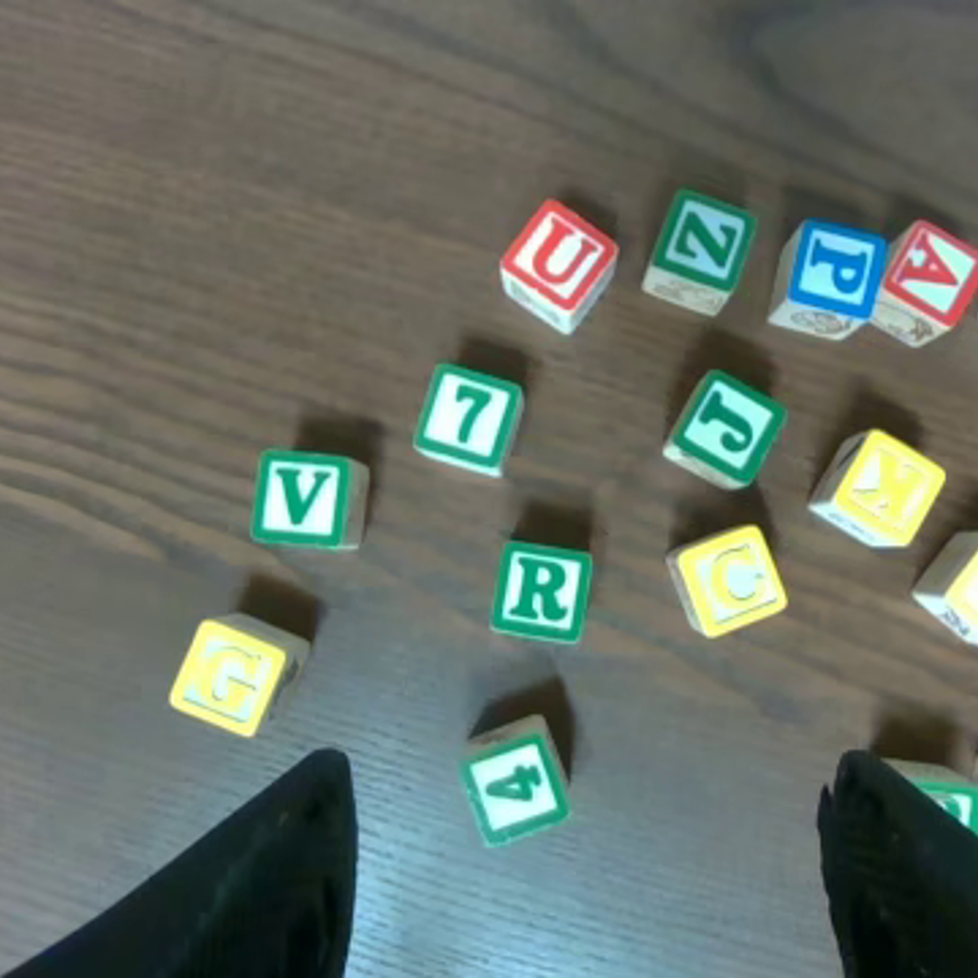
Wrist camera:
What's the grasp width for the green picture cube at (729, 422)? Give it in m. Just about 0.032 meters.
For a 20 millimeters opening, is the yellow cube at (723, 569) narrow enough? No
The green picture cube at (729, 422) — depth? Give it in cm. 29.5 centimeters.
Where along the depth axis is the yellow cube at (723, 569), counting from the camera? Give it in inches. About 11.5 inches.
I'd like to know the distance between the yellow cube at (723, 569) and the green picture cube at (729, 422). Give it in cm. Somewhere around 4.9 centimeters.
